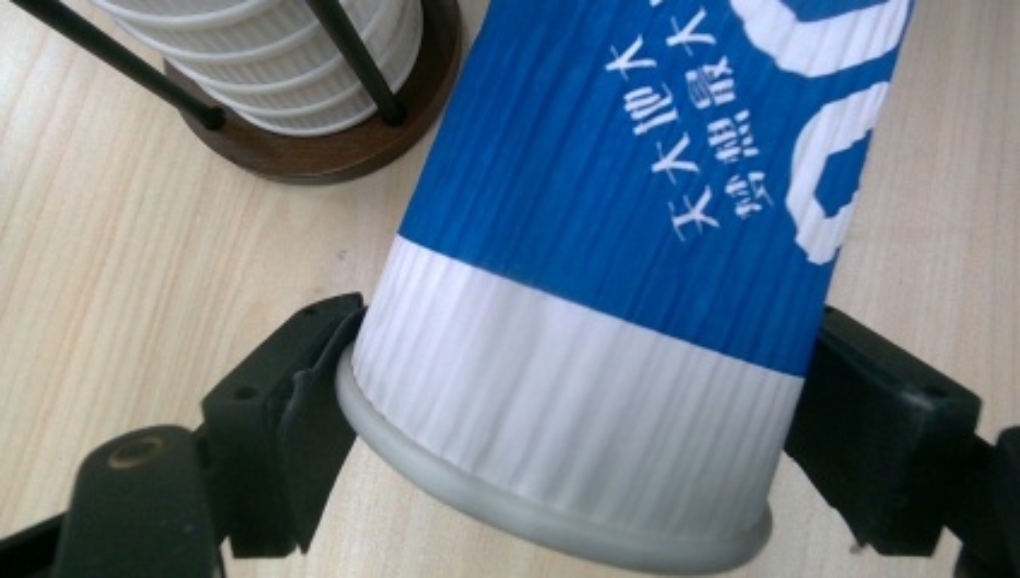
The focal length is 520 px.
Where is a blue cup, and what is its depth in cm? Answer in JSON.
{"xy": [626, 242], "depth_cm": 5.1}
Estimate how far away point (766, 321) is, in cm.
5.3
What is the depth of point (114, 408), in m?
0.18
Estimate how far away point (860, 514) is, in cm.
6.5
